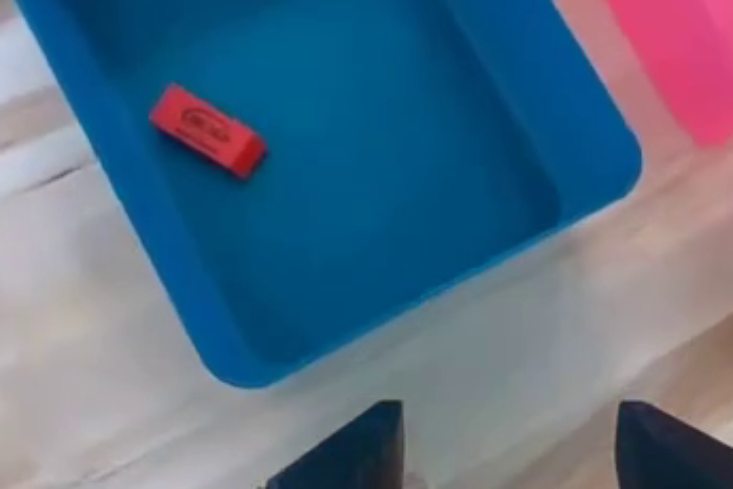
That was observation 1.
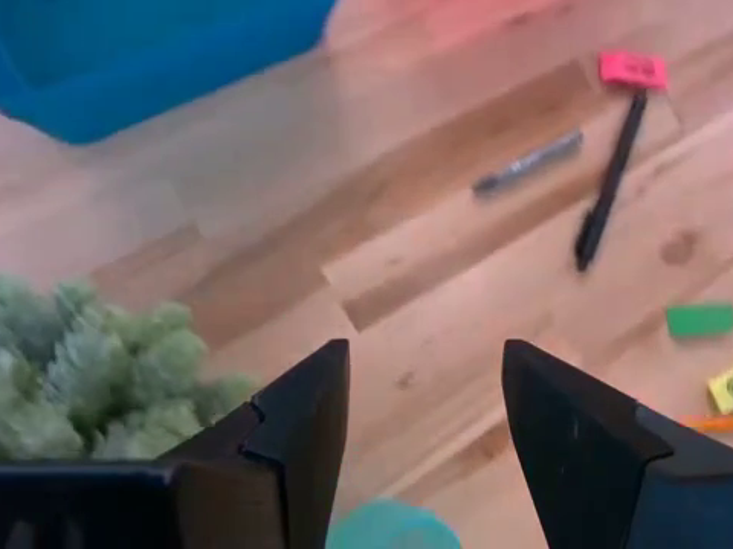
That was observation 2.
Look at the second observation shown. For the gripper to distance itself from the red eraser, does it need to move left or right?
left
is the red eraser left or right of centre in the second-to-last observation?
left
